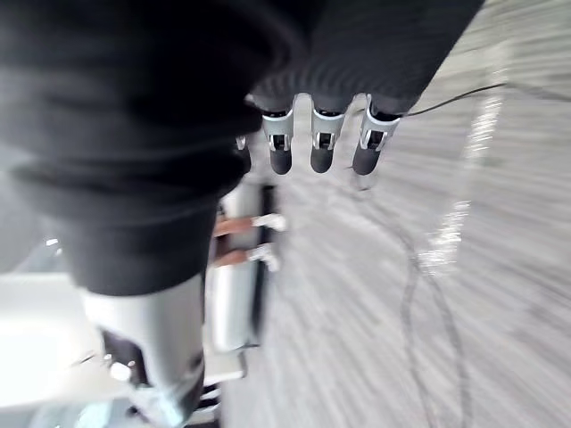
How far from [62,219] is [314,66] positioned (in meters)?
0.081

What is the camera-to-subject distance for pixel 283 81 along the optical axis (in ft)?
0.260

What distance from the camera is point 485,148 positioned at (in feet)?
2.238

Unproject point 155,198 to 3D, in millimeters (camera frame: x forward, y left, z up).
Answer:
(71, 32, 7)

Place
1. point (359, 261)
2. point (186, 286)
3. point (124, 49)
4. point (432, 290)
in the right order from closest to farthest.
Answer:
1. point (124, 49)
2. point (186, 286)
3. point (432, 290)
4. point (359, 261)

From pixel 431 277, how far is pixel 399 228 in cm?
18.4

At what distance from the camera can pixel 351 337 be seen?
107.3 centimetres

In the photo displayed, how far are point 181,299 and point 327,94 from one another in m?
0.101

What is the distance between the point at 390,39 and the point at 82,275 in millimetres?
121

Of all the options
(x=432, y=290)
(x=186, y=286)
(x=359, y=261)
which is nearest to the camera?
(x=186, y=286)

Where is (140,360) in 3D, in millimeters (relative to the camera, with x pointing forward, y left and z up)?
(152, 77, -77)

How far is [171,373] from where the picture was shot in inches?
6.57

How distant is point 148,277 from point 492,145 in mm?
839

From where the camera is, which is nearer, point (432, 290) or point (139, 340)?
point (139, 340)

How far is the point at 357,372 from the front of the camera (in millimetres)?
1032

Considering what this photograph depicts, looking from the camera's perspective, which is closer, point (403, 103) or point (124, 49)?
point (124, 49)

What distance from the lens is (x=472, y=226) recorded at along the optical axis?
699 millimetres

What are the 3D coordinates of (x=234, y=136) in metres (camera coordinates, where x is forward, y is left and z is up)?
(0.074, 0.012, 0.024)

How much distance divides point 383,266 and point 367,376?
16.33 inches

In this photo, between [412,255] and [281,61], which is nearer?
[281,61]

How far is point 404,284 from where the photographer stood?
2.857 ft

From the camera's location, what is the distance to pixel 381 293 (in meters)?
0.949

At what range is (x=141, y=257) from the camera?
88 millimetres
